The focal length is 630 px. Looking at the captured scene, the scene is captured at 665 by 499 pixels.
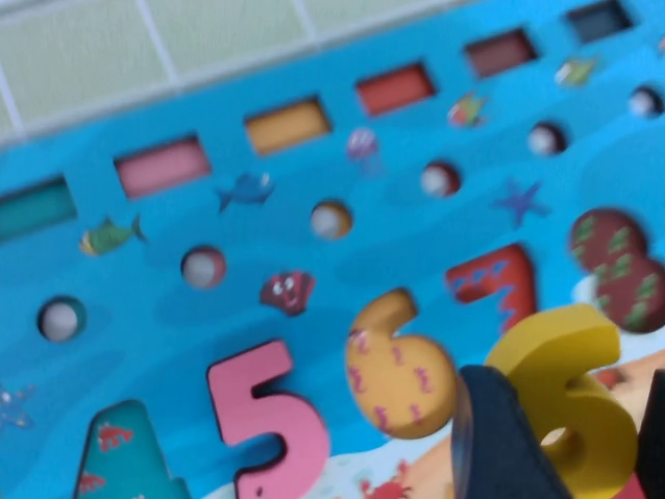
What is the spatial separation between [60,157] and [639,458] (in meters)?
0.158

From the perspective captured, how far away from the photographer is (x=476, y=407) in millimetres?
96

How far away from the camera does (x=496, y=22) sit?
205 mm

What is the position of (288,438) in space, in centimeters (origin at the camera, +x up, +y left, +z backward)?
(-4.7, 1.1, -15.9)

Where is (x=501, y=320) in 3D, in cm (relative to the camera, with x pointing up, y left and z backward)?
(-2.0, -4.8, -17.9)

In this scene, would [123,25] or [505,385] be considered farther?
[123,25]

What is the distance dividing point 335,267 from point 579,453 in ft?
0.267

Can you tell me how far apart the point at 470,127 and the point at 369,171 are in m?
0.035

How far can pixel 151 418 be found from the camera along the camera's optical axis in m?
0.160

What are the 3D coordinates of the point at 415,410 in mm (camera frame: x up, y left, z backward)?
(-43, -22, -169)

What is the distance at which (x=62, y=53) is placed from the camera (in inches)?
7.58

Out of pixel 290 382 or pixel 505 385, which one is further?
pixel 290 382

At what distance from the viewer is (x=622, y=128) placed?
20.0 cm

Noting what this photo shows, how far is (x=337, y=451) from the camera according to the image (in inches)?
6.43

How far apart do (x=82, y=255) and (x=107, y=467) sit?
54 mm

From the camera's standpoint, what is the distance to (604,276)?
7.34 inches

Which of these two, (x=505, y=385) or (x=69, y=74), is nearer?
(x=505, y=385)

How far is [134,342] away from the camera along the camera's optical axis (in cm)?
16.4

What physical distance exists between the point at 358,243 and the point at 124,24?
100 mm

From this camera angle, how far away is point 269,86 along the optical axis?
190 mm

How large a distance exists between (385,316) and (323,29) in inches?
3.76
